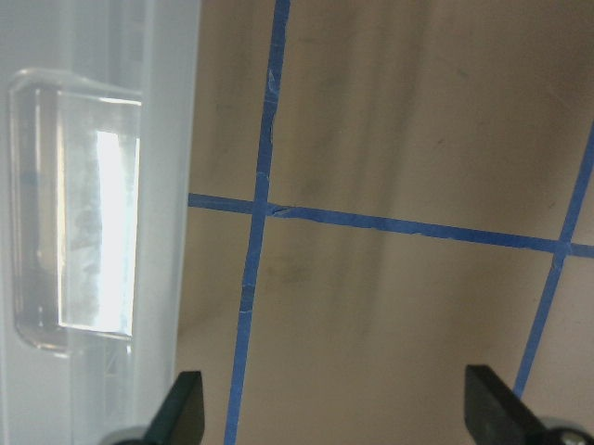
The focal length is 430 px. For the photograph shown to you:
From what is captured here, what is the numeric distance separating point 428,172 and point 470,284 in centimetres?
9.8

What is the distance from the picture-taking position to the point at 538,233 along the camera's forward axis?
33.1cm

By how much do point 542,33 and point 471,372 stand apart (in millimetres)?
261

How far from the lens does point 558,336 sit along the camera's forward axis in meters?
0.355

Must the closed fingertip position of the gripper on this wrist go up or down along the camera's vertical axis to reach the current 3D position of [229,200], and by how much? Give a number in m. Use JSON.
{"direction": "up", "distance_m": 0.074}

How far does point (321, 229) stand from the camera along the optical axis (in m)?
0.324

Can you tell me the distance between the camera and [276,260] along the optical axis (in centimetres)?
32.9

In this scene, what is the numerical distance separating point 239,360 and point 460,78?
0.894 feet

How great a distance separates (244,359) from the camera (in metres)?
0.349

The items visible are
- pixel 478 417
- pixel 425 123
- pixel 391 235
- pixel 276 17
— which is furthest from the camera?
pixel 391 235

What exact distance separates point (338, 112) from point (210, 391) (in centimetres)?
24.7

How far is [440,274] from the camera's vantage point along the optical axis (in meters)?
0.337

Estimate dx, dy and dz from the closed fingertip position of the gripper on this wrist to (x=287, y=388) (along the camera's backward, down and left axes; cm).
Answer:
(-19.8, 8.2, 2.4)

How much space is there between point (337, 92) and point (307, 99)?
21 mm

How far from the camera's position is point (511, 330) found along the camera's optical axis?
1.154 ft

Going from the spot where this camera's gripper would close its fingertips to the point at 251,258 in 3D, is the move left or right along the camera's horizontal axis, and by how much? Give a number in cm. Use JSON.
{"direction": "left", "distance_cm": 5.0}

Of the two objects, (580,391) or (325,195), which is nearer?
(325,195)

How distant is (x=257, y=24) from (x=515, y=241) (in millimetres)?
249

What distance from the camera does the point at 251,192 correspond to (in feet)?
1.032

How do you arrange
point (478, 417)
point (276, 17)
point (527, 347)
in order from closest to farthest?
point (478, 417), point (276, 17), point (527, 347)

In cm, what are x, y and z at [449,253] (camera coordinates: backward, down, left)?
(-33.3, 2.6, -11.4)

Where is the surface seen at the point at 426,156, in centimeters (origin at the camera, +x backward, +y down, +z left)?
(-31.4, -4.6, -9.0)

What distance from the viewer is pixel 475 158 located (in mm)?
315

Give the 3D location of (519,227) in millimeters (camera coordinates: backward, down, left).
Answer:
(-330, 6, -167)

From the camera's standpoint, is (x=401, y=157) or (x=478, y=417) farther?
(x=401, y=157)

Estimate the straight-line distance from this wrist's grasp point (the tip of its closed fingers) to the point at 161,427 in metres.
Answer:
0.068

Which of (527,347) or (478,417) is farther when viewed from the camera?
(527,347)
